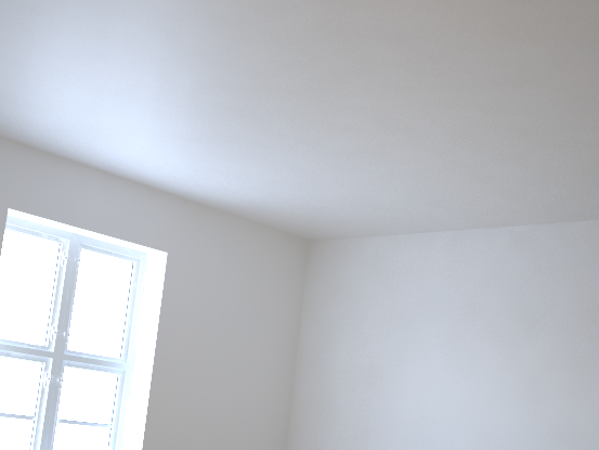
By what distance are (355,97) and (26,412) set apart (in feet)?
9.73

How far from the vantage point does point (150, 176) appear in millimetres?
6003

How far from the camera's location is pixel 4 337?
5.70 meters

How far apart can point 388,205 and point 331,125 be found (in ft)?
4.90

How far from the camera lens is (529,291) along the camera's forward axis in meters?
6.06

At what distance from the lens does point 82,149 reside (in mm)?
5564

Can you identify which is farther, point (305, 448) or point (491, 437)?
point (305, 448)

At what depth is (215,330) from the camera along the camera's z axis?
6.63 m

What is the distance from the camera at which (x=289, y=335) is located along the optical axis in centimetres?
719

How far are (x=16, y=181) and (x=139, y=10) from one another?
2.26 metres

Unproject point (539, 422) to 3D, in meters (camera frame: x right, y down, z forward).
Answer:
(1.46, 1.20, 5.79)

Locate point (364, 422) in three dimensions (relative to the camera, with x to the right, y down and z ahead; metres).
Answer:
(0.46, 1.38, 6.66)

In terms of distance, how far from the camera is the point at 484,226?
20.8 ft

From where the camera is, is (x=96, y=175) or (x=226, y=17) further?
(x=96, y=175)

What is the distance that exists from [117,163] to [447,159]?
2.01 m

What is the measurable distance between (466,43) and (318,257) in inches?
151

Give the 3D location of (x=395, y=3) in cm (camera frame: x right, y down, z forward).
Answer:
(33, -75, 336)

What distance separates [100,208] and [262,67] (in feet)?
7.49

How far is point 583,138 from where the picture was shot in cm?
448

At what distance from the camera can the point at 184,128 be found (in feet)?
16.3

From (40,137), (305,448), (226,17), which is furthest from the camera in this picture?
(305,448)

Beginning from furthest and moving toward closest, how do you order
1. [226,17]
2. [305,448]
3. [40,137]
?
1. [305,448]
2. [40,137]
3. [226,17]

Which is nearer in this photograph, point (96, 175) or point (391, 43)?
point (391, 43)
